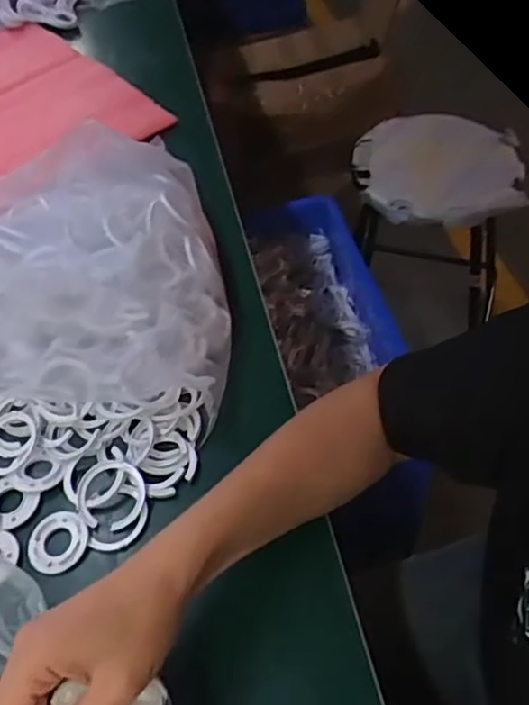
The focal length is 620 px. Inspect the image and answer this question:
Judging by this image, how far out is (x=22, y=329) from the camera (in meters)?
0.515

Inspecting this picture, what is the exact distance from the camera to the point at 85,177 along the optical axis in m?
0.606

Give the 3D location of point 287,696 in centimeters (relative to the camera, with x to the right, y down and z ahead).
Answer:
(1.4, 21.7, 39.7)

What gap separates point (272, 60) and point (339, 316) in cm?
71.9

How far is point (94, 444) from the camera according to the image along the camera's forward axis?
50.2cm

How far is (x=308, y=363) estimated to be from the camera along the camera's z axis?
0.915 metres

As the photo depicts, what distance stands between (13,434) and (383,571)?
362 mm

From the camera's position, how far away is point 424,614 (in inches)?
21.08

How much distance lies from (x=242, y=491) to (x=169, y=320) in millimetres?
192

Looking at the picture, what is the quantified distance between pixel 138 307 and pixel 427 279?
117.7cm

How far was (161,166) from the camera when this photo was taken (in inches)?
24.36

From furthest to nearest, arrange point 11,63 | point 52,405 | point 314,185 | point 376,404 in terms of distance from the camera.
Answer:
point 314,185 → point 11,63 → point 52,405 → point 376,404

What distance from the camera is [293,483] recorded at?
16.20 inches

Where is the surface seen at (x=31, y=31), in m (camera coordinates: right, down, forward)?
(-0.355, -0.490, 0.950)

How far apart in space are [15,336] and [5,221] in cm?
16.3

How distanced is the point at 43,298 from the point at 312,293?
51.9 centimetres

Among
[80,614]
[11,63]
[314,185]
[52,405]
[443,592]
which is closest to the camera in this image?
[80,614]

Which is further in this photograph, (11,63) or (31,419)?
(11,63)

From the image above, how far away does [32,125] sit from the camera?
2.647 ft

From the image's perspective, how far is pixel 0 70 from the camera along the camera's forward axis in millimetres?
918

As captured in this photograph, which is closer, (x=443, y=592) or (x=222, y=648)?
(x=222, y=648)

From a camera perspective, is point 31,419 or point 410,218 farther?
point 410,218

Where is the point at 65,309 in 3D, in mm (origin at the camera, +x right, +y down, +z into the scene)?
(-168, -37, 528)
